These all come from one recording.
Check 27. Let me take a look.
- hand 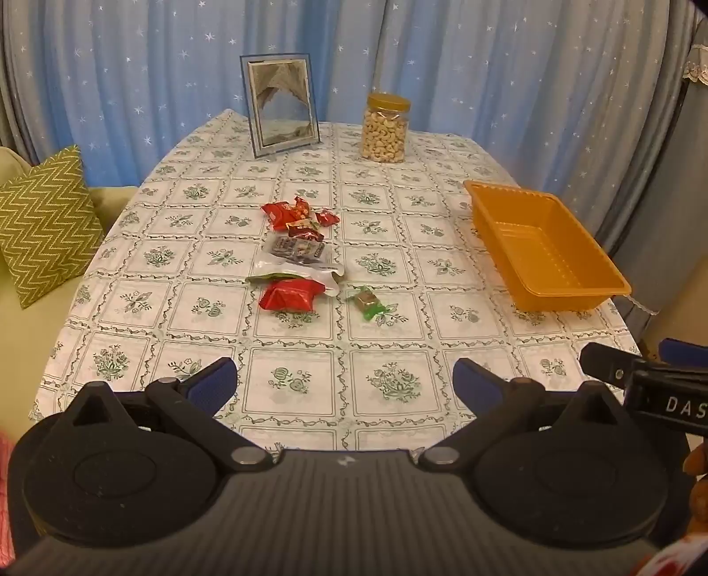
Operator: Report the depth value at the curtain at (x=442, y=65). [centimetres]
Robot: 80.4
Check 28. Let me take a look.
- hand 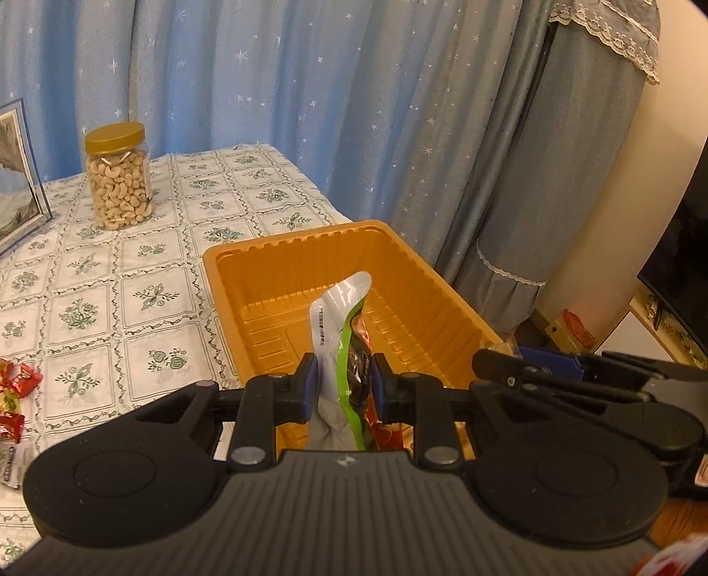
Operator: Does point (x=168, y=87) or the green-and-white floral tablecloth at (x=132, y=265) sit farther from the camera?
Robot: point (x=168, y=87)
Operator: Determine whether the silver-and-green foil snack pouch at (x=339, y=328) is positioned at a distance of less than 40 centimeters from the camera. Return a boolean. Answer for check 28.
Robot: True
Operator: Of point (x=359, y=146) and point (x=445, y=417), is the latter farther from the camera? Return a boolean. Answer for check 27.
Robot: False
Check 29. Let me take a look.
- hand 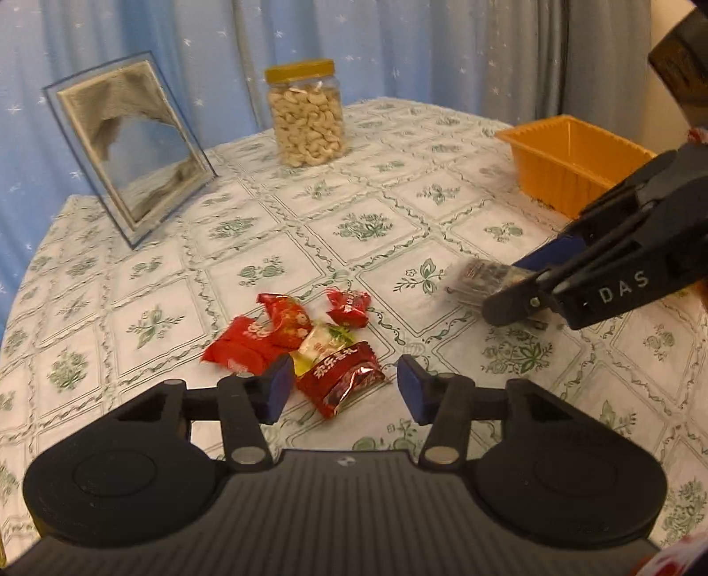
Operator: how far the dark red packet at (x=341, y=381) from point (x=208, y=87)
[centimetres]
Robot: 60.3
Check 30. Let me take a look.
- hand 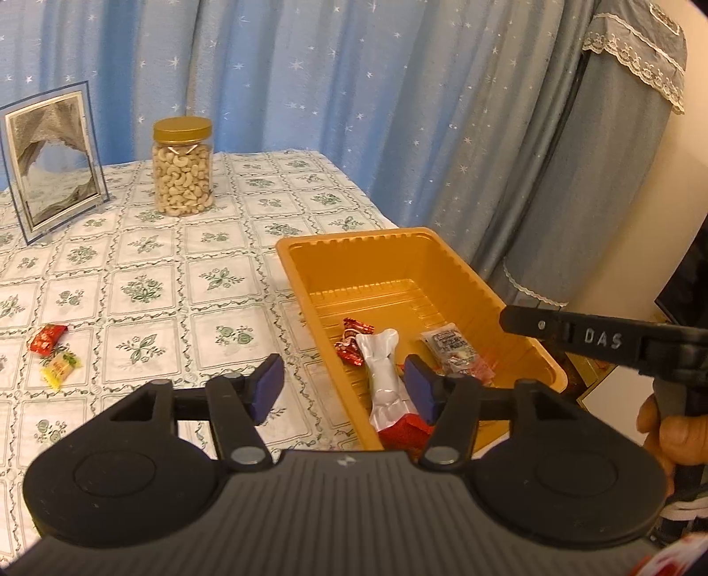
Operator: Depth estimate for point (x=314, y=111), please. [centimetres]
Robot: 73.6
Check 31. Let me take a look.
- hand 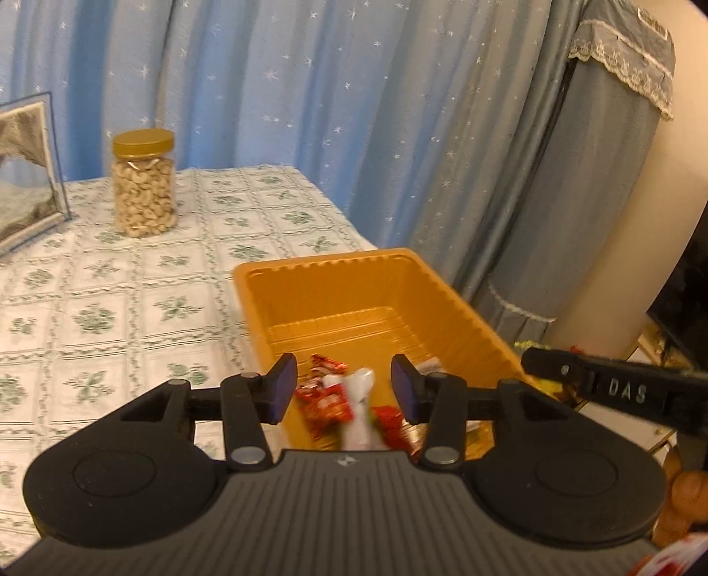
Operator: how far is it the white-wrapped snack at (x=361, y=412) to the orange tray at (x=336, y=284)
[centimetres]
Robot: 14.9
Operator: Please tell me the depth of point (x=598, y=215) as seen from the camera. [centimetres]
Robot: 89.8
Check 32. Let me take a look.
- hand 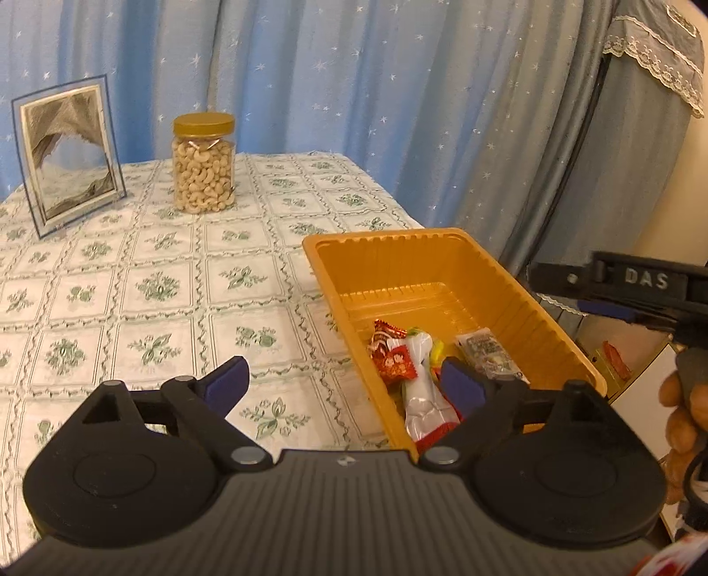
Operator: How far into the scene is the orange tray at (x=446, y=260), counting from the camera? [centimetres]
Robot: 40.4
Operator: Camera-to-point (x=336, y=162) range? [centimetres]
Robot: 71.7
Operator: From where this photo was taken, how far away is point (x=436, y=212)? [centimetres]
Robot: 98.3
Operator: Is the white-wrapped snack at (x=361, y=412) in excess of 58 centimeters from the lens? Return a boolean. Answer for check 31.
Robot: False
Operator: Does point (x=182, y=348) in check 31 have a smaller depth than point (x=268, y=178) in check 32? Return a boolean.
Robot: True
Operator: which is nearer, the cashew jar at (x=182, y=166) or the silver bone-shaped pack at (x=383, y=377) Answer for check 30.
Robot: silver bone-shaped pack
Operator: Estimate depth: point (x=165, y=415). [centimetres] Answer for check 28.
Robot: 7.7
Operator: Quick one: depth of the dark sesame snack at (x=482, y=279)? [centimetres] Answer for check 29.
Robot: 18.5
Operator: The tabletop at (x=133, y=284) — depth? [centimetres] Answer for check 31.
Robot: 33.2
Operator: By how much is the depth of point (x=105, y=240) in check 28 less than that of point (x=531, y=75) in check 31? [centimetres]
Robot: 48.8
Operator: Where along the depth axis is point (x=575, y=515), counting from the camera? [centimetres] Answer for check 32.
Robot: 3.5
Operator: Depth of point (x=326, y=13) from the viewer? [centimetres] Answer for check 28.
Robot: 63.2
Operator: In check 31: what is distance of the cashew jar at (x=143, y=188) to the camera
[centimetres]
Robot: 37.8
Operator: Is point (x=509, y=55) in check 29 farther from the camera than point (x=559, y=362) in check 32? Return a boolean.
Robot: True
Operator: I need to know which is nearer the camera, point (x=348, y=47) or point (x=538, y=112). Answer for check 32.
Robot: point (x=348, y=47)
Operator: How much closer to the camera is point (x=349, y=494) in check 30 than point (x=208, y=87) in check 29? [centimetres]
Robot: 46.6
